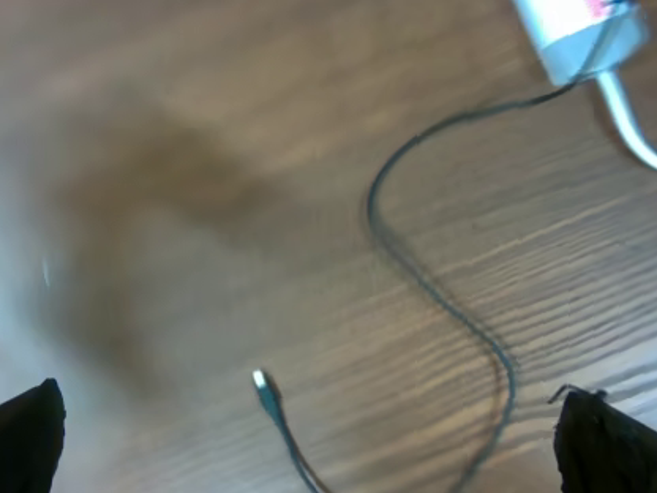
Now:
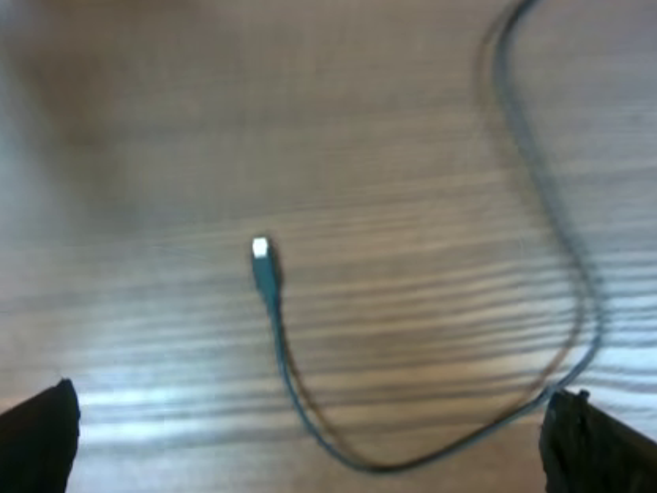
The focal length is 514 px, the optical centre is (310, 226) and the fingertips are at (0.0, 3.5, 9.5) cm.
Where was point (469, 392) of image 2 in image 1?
[441, 450]
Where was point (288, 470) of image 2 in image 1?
out of view
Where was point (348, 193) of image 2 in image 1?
[307, 325]
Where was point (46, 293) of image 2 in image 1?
[119, 450]
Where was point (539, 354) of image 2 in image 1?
[480, 404]
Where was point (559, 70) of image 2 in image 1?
[413, 213]
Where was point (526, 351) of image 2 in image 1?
[470, 404]
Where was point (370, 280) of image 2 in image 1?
[340, 381]
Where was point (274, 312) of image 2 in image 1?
[280, 424]
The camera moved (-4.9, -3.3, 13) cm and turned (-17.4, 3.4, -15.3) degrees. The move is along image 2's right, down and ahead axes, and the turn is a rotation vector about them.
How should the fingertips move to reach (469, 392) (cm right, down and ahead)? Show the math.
Match in image 1: (441, 450)
Lens distortion: small
Corrected for the turn = (441, 450) rotated by (17.4, -3.4, 15.3) degrees = (362, 301)
Shift in x = 362 − 469 = -107 px
Pixels from centre = 362 − 310 = 52 px
Depth = (focal length × move right − pixels from centre × move ahead) ÷ shift = (514 × (-4.9) − 52 × 13) ÷ (-107) = (-2518.6 − 676) ÷ (-107) = -3194.6 ÷ (-107) = 29.9 cm
Right of the camera = (x − centre x) × depth ÷ focal length = (469 − 310) × 29.9 ÷ 514 = 9.2 cm
Down from the camera = (y − centre y) × depth ÷ focal length = (392 − 226) × 29.9 ÷ 514 = 9.7 cm
From the fingertips = (right, down, depth) − fingertips = (9.2, 9.7, 29.9) − (0.0, 3.5, 9.5) = (9.2, 6.2, 20.4) cm
Is that point where the fingertips would close? no
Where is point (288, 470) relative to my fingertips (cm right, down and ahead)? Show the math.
Match in image 1: out of view, so can't triangulate
Estimated depth ≈ 31.7 cm
Right of the camera = (x − centre x) × depth ÷ focal length = (288 − 310) × 31.7 ÷ 514 = -1.4 cm
Down from the camera = (y − centre y) × depth ÷ focal length = (470 − 226) × 31.7 ÷ 514 = 15.0 cm
From the fingertips = (right, down, depth) − fingertips = (-1.4, 15.0, 31.7) − (0.0, 3.5, 9.5) = (-1.4, 11.5, 22.2) cm
Is that point where the fingertips would close? no
